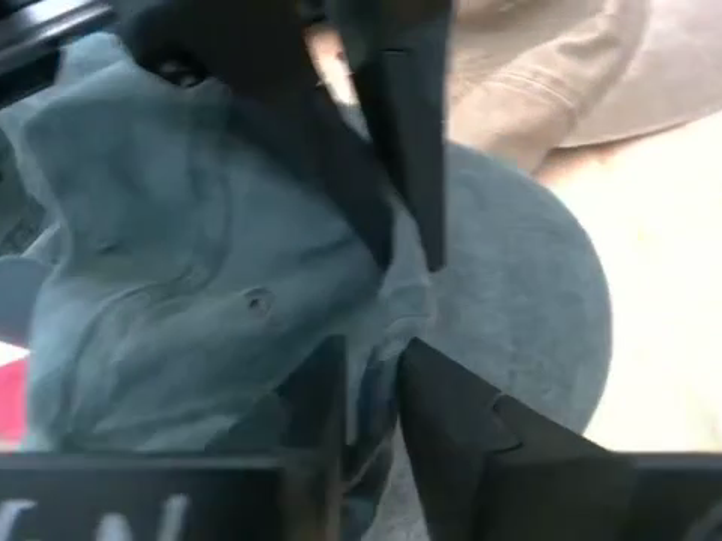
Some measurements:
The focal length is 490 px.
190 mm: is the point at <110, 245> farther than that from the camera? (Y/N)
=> N.
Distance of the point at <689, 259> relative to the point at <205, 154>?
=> 242 mm.
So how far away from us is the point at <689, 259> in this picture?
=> 254 mm.
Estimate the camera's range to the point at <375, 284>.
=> 119 mm.
